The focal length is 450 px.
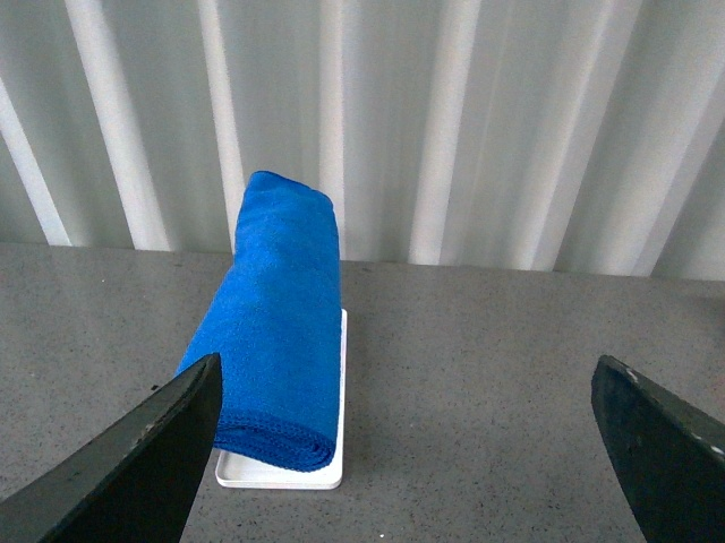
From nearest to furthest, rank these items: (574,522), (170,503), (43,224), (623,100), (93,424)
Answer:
1. (170,503)
2. (574,522)
3. (93,424)
4. (623,100)
5. (43,224)

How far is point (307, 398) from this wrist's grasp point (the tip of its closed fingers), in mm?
189

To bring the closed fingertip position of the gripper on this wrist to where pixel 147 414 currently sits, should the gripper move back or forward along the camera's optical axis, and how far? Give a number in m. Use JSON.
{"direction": "back", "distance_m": 0.024}

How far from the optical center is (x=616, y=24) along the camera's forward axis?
51.3cm

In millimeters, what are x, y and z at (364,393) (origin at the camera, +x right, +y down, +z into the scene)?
(2, 123, 482)

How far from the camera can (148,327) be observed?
55.9 cm

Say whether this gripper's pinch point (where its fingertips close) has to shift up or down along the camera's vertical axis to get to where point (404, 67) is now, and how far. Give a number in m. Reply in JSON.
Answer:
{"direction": "up", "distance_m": 0.288}

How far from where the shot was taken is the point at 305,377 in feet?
0.952

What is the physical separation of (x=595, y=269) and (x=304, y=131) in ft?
1.685

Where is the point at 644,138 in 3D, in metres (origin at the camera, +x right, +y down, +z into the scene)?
(0.391, -0.194, 0.622)

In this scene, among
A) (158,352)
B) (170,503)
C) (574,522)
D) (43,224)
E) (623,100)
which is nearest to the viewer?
(170,503)

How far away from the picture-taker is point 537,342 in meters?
0.570

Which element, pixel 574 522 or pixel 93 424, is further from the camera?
pixel 93 424

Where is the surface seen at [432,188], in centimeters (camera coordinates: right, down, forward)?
(9.9, -12.7, 63.7)

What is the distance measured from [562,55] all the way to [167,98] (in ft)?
1.700

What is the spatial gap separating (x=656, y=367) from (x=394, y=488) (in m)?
0.368

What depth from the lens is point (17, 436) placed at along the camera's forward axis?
1.354ft

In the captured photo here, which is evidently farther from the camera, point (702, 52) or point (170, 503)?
point (702, 52)

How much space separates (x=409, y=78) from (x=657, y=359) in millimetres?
469

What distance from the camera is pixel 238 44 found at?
0.542 metres

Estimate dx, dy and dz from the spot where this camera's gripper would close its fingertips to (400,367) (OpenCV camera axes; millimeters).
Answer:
(35, 81, 417)

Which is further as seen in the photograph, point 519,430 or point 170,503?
point 519,430

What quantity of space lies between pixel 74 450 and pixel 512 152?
0.624 m

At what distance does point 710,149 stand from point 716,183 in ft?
0.230

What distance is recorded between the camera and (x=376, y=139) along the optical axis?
614 mm

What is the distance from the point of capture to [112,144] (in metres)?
0.621

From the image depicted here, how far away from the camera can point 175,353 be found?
52.0 centimetres
